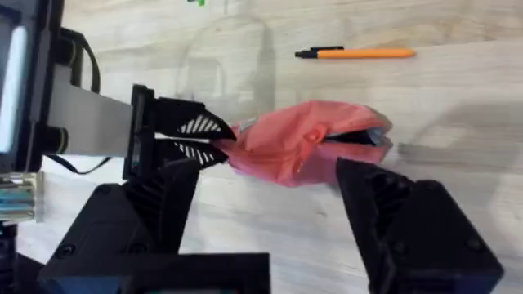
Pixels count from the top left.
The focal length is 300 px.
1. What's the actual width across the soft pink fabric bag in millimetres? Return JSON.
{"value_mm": 94}
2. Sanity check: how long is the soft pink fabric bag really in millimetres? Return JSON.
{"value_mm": 186}
